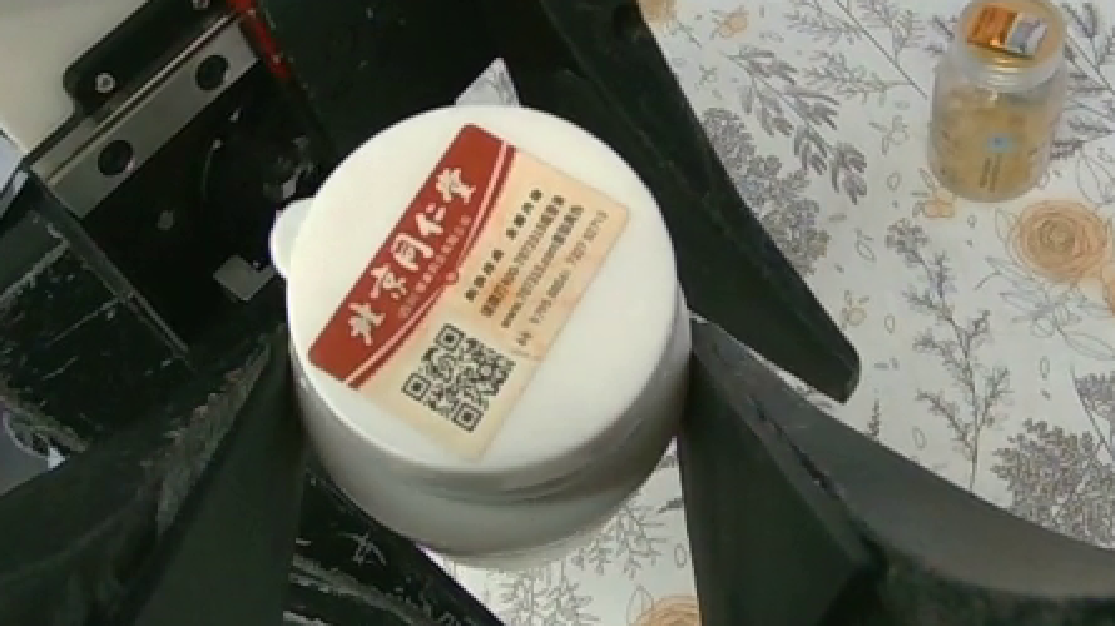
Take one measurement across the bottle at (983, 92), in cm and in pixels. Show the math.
Actual size ≈ 4.8 cm
Edges: (936, 86), (1063, 104)
Size in the image = √((1063 - 936)² + (104 - 86)²) = 128 px
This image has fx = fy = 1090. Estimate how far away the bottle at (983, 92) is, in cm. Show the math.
Distance = focal length × actual size / size in the image = 1090 × 4.8 / 128 = 40.9 cm
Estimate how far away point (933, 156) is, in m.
0.49
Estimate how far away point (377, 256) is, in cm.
11.0
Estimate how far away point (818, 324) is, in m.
0.20
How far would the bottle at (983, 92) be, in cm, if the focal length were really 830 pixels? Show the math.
Distance = focal length × actual size / size in the image = 830 × 4.8 / 128 = 31.1 cm
